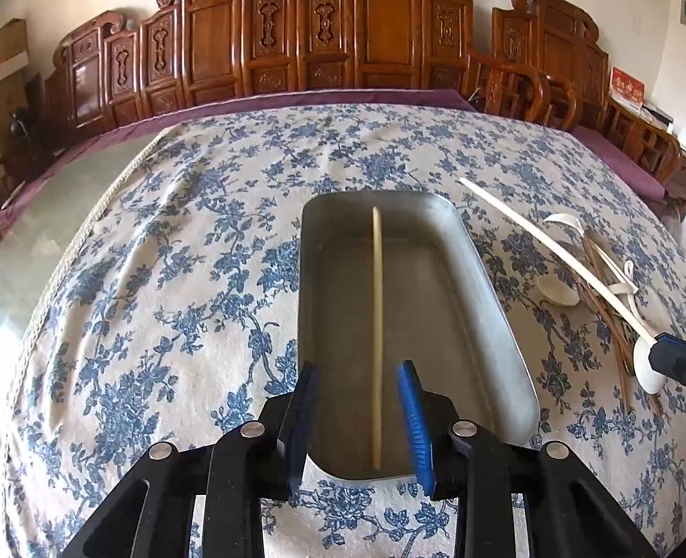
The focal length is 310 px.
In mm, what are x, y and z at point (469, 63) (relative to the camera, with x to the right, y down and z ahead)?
(496, -887, 974)

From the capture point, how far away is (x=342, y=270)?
0.264m

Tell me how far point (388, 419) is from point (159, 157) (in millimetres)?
526

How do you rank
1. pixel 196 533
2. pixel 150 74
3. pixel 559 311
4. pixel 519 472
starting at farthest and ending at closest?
1. pixel 150 74
2. pixel 559 311
3. pixel 196 533
4. pixel 519 472

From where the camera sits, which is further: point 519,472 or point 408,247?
point 408,247

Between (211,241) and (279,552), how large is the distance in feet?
0.907

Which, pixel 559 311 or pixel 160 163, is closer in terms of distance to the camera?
pixel 559 311

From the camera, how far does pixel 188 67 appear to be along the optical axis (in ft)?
3.199

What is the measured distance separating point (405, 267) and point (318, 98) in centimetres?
94.8

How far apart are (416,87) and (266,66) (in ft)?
2.009

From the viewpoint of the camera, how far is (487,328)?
0.191 metres

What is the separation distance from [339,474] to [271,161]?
38.5cm

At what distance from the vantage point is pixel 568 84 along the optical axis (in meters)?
0.595

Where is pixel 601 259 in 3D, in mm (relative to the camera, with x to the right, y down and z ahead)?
(298, -27, 270)

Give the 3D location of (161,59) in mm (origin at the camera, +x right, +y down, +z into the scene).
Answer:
(-793, -953, 929)

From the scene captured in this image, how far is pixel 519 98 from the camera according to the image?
0.710 meters

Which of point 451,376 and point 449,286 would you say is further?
point 449,286

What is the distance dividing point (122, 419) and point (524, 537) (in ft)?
0.950

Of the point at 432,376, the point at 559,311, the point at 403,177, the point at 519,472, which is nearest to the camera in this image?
the point at 519,472

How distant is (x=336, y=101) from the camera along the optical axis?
36.90 inches

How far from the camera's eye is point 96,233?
12.68 inches

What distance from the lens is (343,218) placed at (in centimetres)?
26.7

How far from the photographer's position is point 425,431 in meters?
0.079
